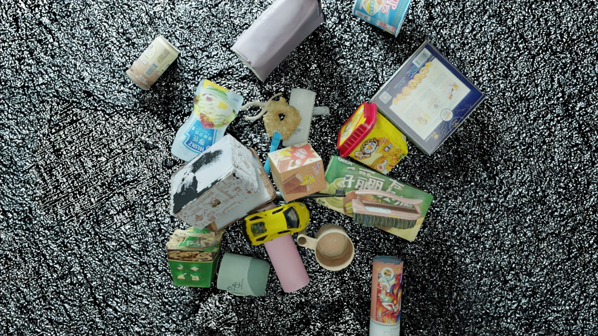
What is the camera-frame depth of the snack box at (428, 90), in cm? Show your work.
Edge pixels: (457, 68), (399, 129)
True span across the line of sight ≈ 18.7 cm
Apparent span = √((457 - 399)² + (129 - 68)²) = 84 px
Focal length ≈ 430 px
Depth = focal length · true span / apparent span = 430 · 18.7 / 84 = 95.7 cm
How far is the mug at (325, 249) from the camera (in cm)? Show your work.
Edge pixels: (300, 232), (340, 270)
True span across the line of sight ≈ 12.2 cm
Apparent span = √((340 - 300)² + (270 - 232)²) = 55 px
Depth = focal length · true span / apparent span = 430 · 12.2 / 55 = 95.4 cm
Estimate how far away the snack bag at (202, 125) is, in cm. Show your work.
Edge pixels: (223, 87), (187, 161)
True span across the line of sight ≈ 18.7 cm
Apparent span = √((223 - 187)² + (161 - 87)²) = 82 px
Depth = focal length · true span / apparent span = 430 · 18.7 / 82 = 98.1 cm
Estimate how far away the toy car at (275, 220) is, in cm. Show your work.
Edge pixels: (243, 233), (309, 211)
True span across the line of sight ≈ 14.9 cm
Apparent span = √((309 - 243)² + (233 - 211)²) = 70 px
Depth = focal length · true span / apparent span = 430 · 14.9 / 70 = 91.5 cm
